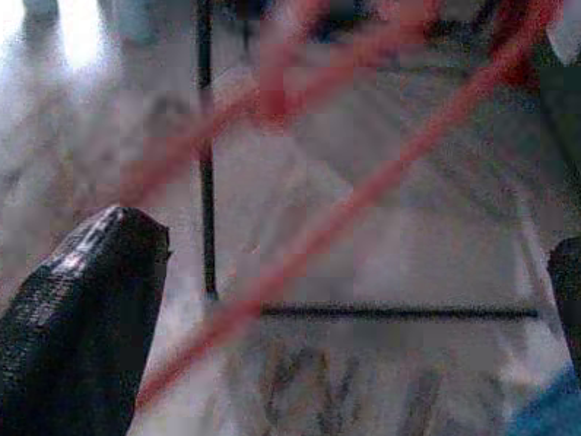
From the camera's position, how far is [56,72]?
1.23 m

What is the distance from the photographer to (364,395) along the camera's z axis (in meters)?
0.86

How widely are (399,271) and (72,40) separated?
865mm

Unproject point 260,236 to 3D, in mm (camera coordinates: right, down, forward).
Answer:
(-50, 33, 1018)

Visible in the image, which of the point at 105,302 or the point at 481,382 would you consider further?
the point at 481,382

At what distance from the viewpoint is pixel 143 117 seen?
1.17 metres

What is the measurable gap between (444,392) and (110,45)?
0.98 m

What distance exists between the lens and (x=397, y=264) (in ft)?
3.27

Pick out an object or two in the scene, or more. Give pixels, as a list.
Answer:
- red hanger (384, 180)

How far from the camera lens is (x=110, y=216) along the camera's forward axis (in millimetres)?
90

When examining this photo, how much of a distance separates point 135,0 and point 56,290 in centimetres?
129.0

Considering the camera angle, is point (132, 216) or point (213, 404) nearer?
point (132, 216)

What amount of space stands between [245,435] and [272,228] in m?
0.36

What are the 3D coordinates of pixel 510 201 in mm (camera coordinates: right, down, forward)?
(411, -30, 1093)

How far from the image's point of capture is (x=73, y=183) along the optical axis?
1.05m

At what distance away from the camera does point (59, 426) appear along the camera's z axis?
64 millimetres

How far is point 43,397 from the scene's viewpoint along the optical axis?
0.06m

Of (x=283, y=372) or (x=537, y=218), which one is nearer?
(x=283, y=372)
